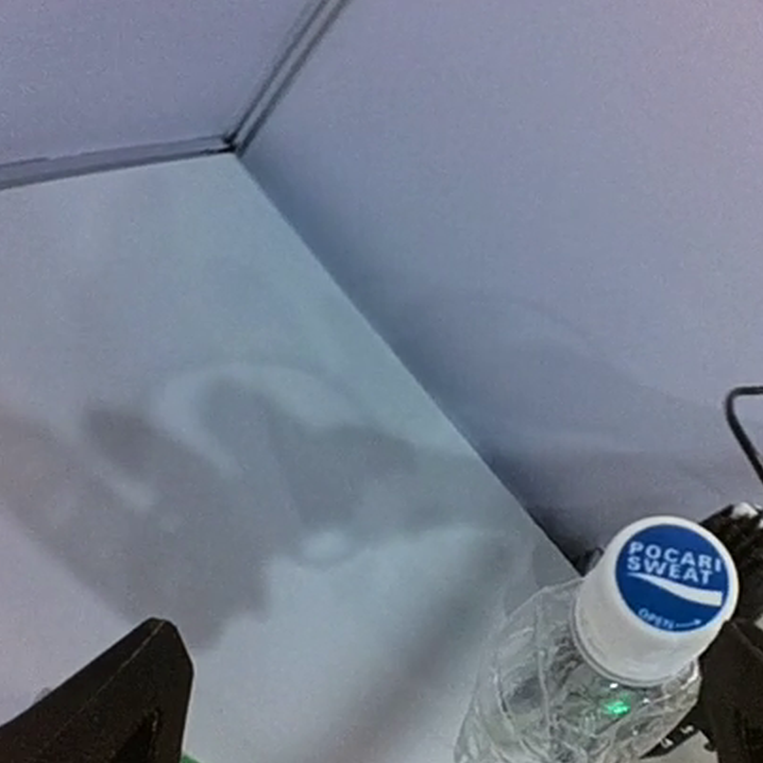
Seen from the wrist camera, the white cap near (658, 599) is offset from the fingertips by 4 centimeters to the right.
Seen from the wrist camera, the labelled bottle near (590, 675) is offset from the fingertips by 3 centimeters to the right.
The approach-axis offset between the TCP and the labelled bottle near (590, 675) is 2 centimeters.
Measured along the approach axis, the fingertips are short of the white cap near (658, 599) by 2 centimeters.
